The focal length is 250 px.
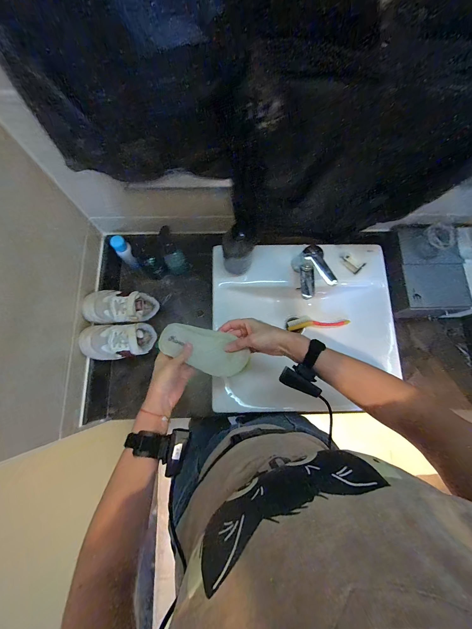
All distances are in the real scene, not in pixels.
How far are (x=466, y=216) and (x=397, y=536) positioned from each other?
29.92 inches

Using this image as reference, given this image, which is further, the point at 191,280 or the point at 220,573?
the point at 191,280

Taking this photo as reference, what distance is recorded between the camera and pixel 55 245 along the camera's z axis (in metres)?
0.548

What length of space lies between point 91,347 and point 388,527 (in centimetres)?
61.7

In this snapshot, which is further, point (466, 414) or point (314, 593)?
point (466, 414)

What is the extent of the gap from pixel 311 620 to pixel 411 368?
2.490ft

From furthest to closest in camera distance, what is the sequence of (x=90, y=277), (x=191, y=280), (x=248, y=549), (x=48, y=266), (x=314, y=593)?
(x=191, y=280) → (x=90, y=277) → (x=48, y=266) → (x=248, y=549) → (x=314, y=593)

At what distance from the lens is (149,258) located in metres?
0.706

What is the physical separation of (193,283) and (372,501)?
2.146 ft

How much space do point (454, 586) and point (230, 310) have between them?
548mm

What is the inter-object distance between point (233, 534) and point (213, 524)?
0.079 feet

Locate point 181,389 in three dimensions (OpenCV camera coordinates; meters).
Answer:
(-0.101, 0.140, 0.469)

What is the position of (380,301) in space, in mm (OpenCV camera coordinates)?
(362, -32, 633)

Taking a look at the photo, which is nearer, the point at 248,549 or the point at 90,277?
the point at 248,549

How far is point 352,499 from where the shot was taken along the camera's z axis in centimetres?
20.9

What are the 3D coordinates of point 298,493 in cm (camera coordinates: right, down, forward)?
(5.5, 15.9, 22.3)

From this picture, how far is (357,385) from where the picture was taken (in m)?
0.407

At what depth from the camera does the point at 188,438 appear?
0.413m

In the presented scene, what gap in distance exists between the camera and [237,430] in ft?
1.486

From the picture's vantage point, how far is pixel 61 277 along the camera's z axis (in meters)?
0.561

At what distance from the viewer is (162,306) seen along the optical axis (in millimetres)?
757

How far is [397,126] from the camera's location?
481 mm

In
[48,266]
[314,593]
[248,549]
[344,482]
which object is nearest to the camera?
[314,593]
